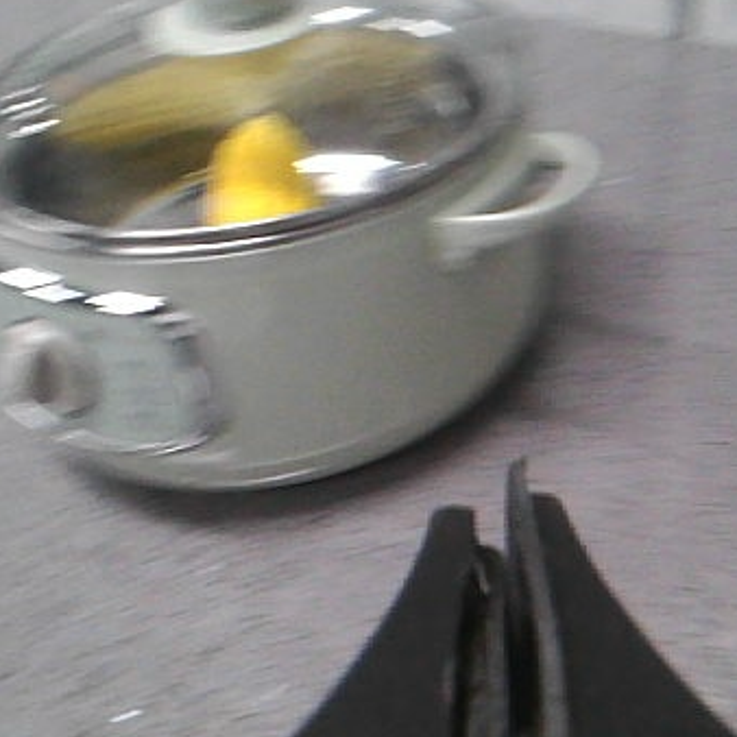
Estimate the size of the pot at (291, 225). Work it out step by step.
Real span ≈ 25.2 cm
Edge pixels: (2, 387), (517, 54)
Apparent span = √((517 - 2)² + (387 - 54)²) = 613 px
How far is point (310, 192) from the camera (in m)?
0.50
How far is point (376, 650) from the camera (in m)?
0.08
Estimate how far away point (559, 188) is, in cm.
41.0
